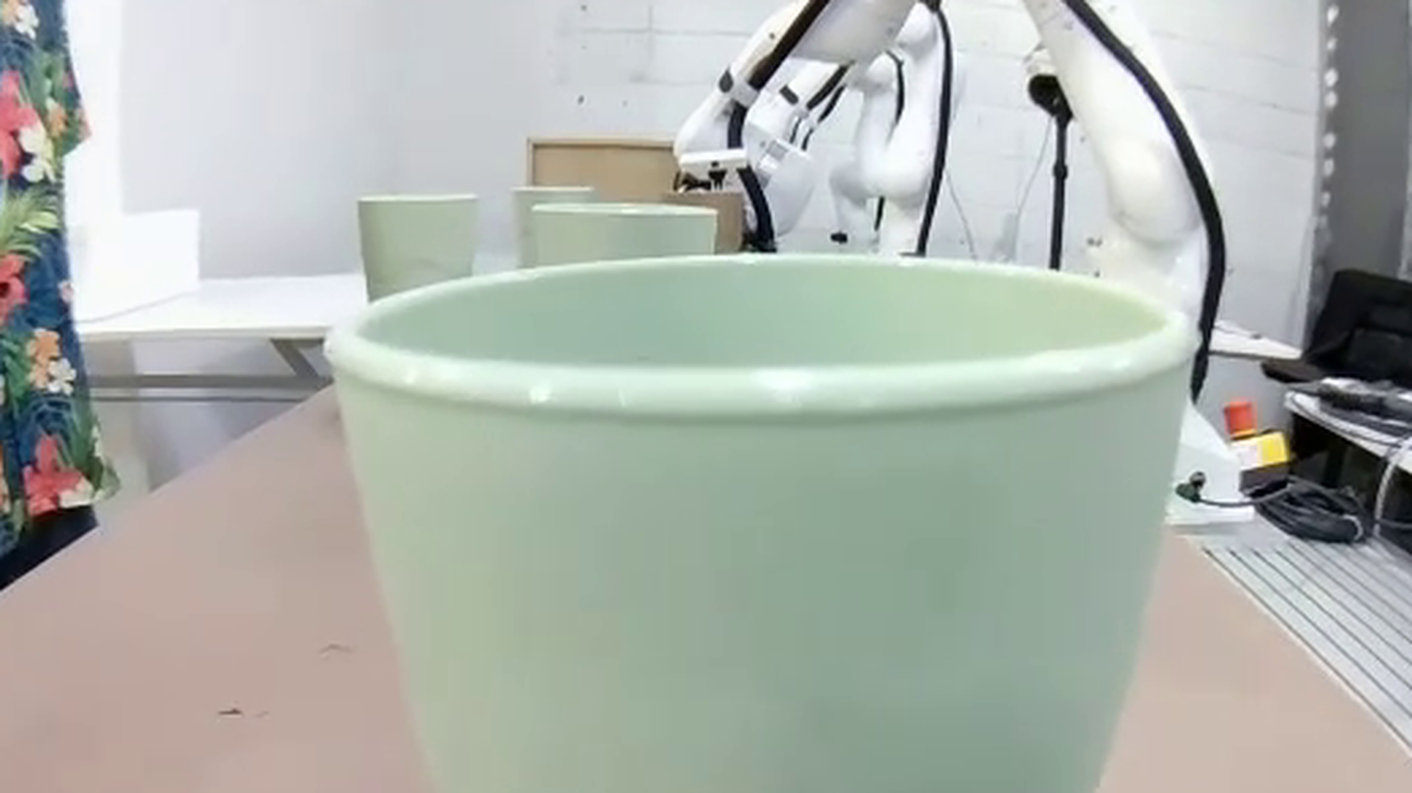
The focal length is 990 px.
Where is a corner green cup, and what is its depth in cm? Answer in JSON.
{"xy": [414, 237], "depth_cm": 65.0}
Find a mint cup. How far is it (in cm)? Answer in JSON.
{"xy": [764, 549], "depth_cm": 5.9}
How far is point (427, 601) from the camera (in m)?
0.073
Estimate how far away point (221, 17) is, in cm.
206.7
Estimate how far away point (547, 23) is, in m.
3.372
